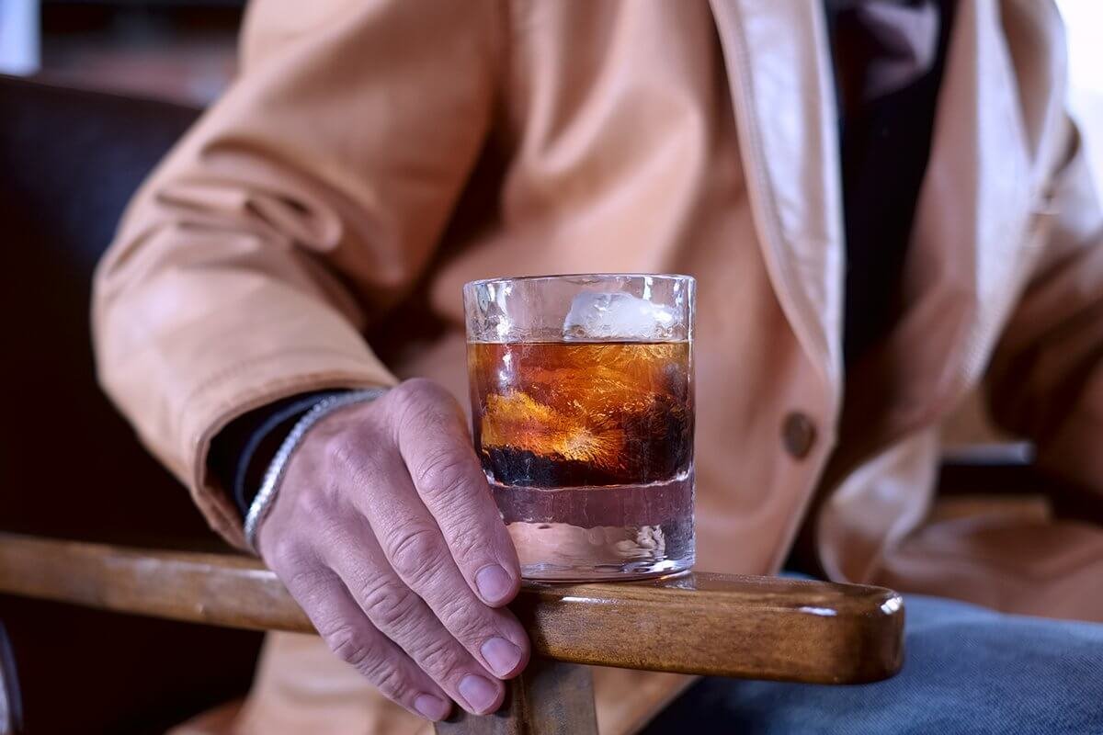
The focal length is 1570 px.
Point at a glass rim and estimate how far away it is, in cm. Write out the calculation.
Position in the image: (580, 275)
Edges: (463, 286), (693, 277)
Apparent span = √((693 − 463)² + (286 − 277)²) = 230 px
Actual span ≈ 7.3 cm
Distance from the camera = focal length × actual span ÷ apparent span = 1570 × 7.3 ÷ 230 = 49.8 cm
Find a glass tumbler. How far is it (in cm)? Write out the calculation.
Position in the image: (586, 419)
Edges: (562, 276), (613, 578)
Apparent span = √((613 − 562)² + (578 − 276)²) = 306 px
Actual span ≈ 9.6 cm
Distance from the camera = focal length × actual span ÷ apparent span = 1570 × 9.6 ÷ 306 = 49.3 cm
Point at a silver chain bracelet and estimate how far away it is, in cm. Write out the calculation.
Position in the image: (290, 448)
Edges: (244, 541), (369, 388)
Apparent span = √((369 − 244)² + (541 − 388)²) = 198 px
Actual span ≈ 7.4 cm
Distance from the camera = focal length × actual span ÷ apparent span = 1570 × 7.4 ÷ 198 = 58.7 cm
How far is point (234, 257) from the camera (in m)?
0.698
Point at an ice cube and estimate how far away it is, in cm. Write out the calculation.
Position in the image: (617, 318)
Edges: (567, 315), (675, 321)
Apparent span = √((675 − 567)² + (321 − 315)²) = 108 px
Actual span ≈ 3.4 cm
Distance from the camera = focal length × actual span ÷ apparent span = 1570 × 3.4 ÷ 108 = 49.4 cm
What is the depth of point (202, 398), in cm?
64.1
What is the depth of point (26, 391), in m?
0.779
